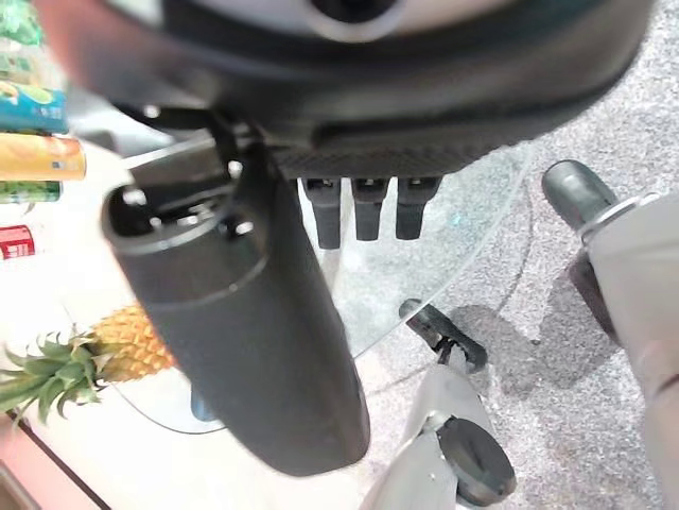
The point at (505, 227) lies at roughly 57 centimetres from the camera.
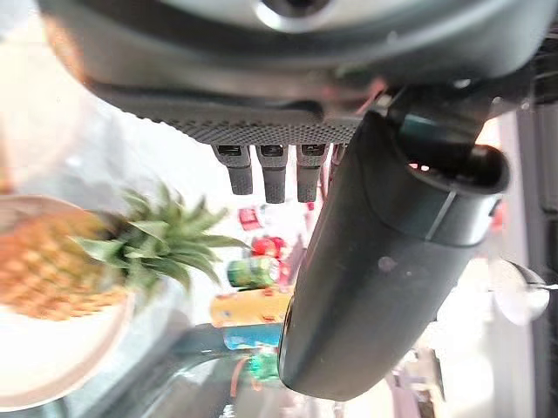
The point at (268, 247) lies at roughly 67 centimetres from the camera.
